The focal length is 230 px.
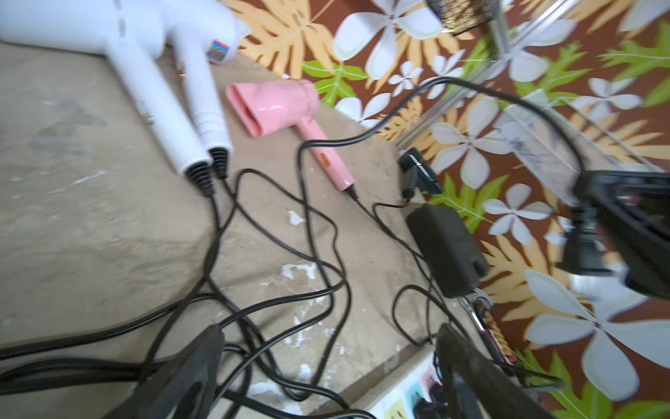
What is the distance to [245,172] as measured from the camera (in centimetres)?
29.1

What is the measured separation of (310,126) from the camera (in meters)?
0.394

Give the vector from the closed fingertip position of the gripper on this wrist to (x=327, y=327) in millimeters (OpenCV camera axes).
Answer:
(-6, 77, 168)

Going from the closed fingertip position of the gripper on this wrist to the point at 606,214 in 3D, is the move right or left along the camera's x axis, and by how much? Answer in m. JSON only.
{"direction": "right", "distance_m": 0.163}

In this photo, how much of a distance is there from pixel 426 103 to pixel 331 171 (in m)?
0.562

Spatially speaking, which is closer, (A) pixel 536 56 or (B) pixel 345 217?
(B) pixel 345 217

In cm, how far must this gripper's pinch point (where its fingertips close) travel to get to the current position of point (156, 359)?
14.3

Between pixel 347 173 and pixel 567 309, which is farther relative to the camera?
pixel 567 309

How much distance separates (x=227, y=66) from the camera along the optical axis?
1.259 ft

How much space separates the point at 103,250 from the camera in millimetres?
168

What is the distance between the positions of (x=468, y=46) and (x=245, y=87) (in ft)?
2.162

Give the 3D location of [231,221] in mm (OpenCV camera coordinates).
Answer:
(-107, 16, 247)

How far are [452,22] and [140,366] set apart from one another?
0.590 metres

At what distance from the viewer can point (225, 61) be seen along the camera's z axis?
349 millimetres

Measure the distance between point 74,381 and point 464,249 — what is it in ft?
2.013

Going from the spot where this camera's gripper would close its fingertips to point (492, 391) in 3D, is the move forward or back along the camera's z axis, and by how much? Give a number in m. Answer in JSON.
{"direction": "back", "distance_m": 0.031}

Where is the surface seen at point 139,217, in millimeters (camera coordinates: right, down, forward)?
(-160, 9, 193)

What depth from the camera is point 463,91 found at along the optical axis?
2.479ft

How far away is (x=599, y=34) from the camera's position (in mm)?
565

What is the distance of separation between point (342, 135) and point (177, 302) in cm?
47.4

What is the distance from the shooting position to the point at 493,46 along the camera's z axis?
665 mm

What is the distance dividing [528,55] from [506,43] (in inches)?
3.22

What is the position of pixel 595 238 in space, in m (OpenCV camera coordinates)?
(0.166, 0.019, 0.148)

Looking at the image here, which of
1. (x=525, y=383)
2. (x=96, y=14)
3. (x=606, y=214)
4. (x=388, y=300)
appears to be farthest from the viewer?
(x=525, y=383)

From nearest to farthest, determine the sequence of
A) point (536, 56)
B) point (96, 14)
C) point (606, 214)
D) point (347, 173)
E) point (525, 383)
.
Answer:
1. point (606, 214)
2. point (96, 14)
3. point (347, 173)
4. point (525, 383)
5. point (536, 56)

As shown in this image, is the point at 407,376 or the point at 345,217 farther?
the point at 345,217

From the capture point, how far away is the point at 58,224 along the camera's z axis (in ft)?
0.522
